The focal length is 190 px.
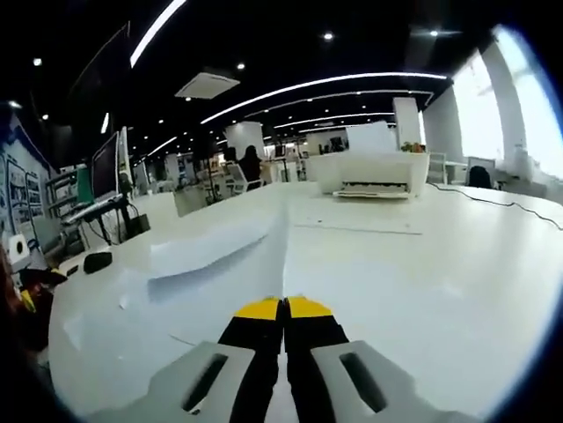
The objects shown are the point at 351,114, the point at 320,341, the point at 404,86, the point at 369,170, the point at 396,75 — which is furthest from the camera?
the point at 351,114

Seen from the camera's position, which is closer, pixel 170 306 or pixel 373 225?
pixel 170 306

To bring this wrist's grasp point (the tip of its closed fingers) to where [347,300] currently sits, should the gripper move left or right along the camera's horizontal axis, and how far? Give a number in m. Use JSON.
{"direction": "right", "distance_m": 0.060}

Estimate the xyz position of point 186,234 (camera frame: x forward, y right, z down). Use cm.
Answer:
(44.0, -25.3, 5.5)

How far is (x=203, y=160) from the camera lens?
445.8 centimetres

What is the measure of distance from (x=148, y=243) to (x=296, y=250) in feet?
1.30

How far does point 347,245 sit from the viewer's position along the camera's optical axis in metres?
0.30

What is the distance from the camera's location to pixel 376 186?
1.971 ft

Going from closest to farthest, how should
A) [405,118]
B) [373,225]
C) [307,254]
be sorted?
[307,254] < [373,225] < [405,118]

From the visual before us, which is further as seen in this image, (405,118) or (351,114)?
(351,114)

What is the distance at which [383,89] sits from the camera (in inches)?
139.75

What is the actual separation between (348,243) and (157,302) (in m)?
0.32

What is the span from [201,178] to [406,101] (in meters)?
6.20

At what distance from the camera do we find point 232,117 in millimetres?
4993

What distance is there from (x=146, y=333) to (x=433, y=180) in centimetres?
331.3

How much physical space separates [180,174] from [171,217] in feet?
11.13

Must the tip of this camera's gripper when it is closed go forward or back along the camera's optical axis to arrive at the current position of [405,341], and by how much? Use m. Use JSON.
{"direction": "back", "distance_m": 0.022}

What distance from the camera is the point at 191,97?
2.79 meters

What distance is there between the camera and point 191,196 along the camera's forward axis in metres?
4.38

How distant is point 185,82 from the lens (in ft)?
7.33

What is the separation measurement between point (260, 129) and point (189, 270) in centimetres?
595.7

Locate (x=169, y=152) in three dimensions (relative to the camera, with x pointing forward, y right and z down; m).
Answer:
(4.377, -3.229, -1.772)

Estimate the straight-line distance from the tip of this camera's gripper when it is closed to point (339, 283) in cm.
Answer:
10.6

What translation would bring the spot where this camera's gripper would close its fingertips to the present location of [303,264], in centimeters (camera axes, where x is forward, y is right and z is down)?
(13.4, 1.9, 1.9)

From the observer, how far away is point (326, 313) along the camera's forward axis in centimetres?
8.3

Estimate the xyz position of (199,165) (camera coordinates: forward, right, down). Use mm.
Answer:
(4446, -2198, -1291)

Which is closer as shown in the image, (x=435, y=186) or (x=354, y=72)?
(x=435, y=186)
